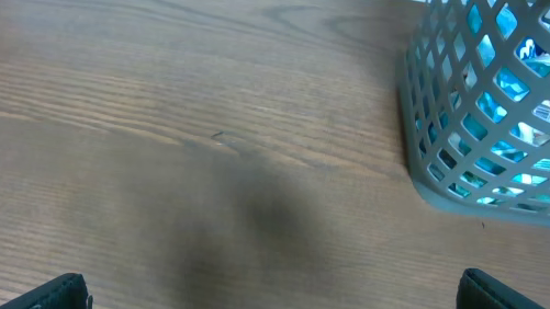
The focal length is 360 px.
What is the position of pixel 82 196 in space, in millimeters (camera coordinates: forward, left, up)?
(323, 180, -40)

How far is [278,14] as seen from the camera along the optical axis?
522 mm

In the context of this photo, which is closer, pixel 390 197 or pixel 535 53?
pixel 535 53

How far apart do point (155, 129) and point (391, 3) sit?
424 mm

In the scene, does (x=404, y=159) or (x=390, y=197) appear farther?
(x=404, y=159)

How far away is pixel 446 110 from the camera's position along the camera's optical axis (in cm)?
30.3

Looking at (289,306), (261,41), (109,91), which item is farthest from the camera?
(261,41)

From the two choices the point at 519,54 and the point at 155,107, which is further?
the point at 155,107

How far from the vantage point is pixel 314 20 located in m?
0.525

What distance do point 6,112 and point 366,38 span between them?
457 millimetres

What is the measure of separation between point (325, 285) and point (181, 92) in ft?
0.861

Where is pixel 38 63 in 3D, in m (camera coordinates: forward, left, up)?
(0.409, 0.279, 0.109)

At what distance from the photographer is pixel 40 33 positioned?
0.438m

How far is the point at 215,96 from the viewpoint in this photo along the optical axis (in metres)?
0.416

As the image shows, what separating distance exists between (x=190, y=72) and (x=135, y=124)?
99mm

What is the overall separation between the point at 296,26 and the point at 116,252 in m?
0.379

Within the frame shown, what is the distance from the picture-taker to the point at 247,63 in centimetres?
45.6

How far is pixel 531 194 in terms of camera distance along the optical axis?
0.979 ft

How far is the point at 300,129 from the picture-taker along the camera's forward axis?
1.329 feet

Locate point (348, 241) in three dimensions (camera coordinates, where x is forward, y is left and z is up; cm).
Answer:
(33.5, -6.9, -8.2)

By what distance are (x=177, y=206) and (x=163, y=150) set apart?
0.067 meters

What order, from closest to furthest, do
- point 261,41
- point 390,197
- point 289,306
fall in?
point 289,306
point 390,197
point 261,41

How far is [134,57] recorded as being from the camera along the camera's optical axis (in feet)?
1.429
